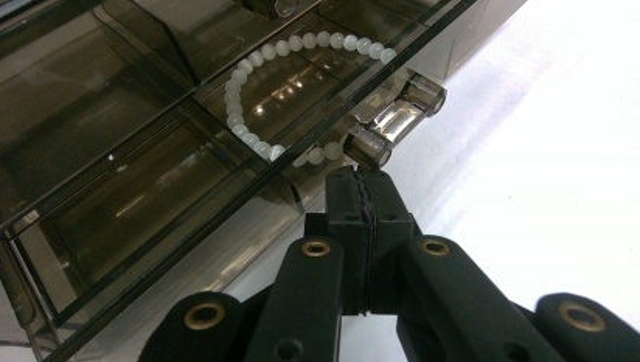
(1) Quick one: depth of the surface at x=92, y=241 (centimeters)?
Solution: Roughly 12.8 centimeters
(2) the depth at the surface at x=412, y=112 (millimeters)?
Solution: Roughly 99 millimeters
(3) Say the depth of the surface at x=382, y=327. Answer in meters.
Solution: Roughly 0.120 meters
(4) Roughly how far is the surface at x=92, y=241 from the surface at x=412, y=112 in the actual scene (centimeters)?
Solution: Roughly 12.5 centimeters
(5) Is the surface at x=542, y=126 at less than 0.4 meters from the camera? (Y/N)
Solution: Y
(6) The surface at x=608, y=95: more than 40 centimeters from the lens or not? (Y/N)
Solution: N
